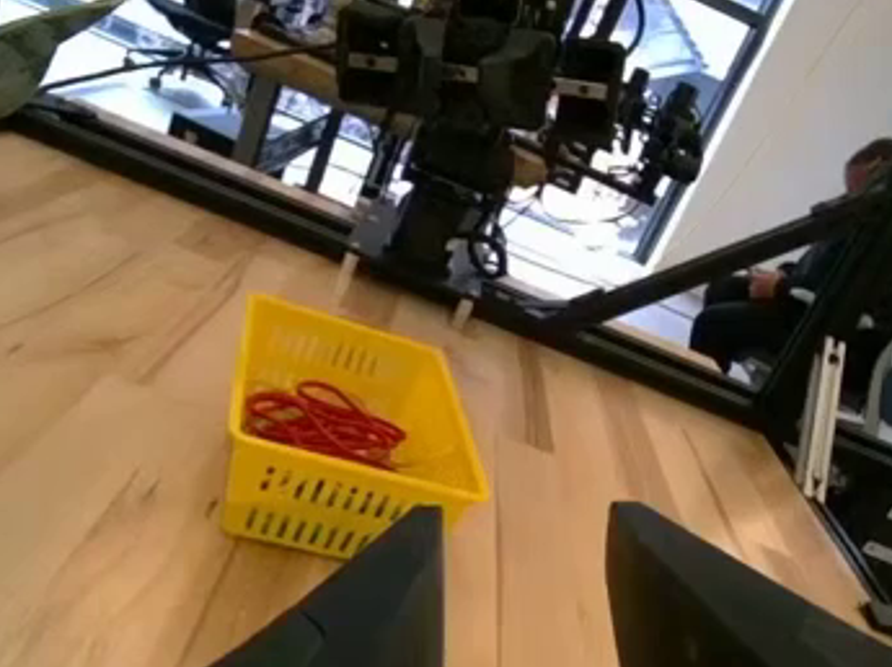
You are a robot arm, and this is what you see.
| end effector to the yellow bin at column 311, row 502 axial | 217 mm |
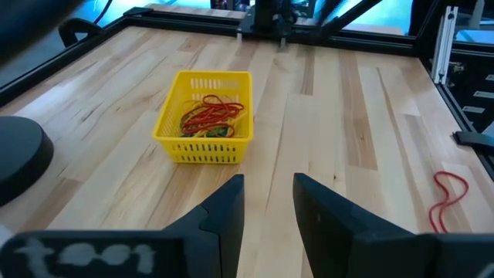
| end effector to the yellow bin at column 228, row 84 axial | 303 mm |
